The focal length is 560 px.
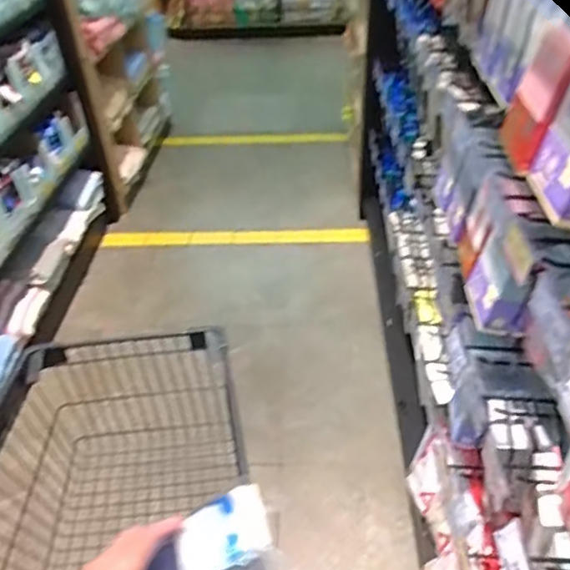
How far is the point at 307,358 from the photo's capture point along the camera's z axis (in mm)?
2104

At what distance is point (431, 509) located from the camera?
129.8cm

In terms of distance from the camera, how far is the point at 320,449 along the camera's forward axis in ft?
5.545

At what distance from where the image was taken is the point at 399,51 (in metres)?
2.306

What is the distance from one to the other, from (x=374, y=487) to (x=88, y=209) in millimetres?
1967

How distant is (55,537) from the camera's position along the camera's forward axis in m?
1.007

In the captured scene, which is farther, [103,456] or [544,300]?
[103,456]

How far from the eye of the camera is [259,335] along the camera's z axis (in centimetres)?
218.9

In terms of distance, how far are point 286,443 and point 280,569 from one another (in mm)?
407

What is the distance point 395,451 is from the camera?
162.6 centimetres

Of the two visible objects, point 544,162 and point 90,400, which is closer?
point 544,162

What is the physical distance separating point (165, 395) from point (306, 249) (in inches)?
59.55

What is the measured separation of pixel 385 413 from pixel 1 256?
1345 millimetres

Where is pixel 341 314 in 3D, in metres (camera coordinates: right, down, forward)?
(0.227, 0.119, 2.204)

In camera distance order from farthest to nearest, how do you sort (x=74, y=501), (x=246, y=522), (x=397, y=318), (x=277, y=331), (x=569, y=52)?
(x=277, y=331) > (x=397, y=318) > (x=74, y=501) > (x=569, y=52) > (x=246, y=522)

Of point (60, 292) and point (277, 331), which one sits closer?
point (277, 331)

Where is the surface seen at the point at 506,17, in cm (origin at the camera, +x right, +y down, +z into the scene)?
(37.9, -45.4, 96.2)

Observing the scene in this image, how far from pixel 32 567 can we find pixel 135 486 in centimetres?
22.1

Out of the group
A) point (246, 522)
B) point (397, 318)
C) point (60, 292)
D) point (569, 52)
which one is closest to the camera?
point (246, 522)

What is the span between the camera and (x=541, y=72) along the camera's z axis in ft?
2.277

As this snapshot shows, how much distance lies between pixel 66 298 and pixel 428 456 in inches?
69.03

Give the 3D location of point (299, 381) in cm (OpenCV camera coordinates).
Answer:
(5.4, 36.5, 206.4)

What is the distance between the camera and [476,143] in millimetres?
1058
